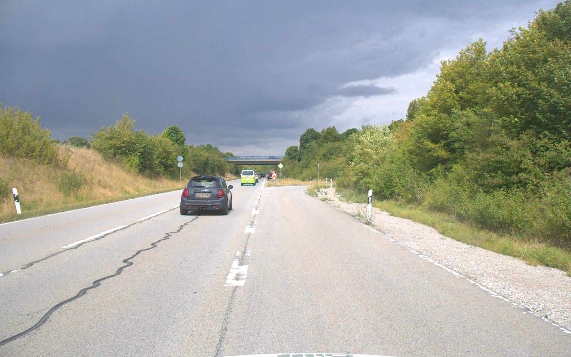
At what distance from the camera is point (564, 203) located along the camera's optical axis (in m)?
10.6

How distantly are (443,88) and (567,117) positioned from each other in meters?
8.53

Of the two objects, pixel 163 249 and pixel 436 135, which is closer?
pixel 163 249

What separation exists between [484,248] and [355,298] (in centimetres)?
628

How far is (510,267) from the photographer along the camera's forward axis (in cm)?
856

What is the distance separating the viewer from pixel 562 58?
1438 cm

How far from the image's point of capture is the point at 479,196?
50.7 feet

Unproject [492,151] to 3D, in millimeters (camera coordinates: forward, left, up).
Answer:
(15978, -6749, 768)

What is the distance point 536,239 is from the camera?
1125 centimetres

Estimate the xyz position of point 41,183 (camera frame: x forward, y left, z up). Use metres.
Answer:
(27.14, 14.07, -0.40)

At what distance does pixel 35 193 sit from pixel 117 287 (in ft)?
70.6

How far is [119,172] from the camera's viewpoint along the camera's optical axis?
4444cm

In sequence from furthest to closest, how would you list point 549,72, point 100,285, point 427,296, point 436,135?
point 436,135
point 549,72
point 100,285
point 427,296

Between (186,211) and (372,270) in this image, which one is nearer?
(372,270)

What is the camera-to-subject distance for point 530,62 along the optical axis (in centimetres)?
1594

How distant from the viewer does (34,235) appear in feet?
37.7

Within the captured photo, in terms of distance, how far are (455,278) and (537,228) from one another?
6035 millimetres

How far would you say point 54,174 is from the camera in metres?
29.8

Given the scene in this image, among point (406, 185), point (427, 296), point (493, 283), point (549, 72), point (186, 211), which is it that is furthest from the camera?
point (406, 185)

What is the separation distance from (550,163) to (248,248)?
10194 mm

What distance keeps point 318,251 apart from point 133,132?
47.8m

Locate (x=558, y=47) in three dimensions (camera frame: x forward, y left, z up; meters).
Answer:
(14.52, -8.11, 3.69)

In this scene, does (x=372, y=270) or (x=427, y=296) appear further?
(x=372, y=270)
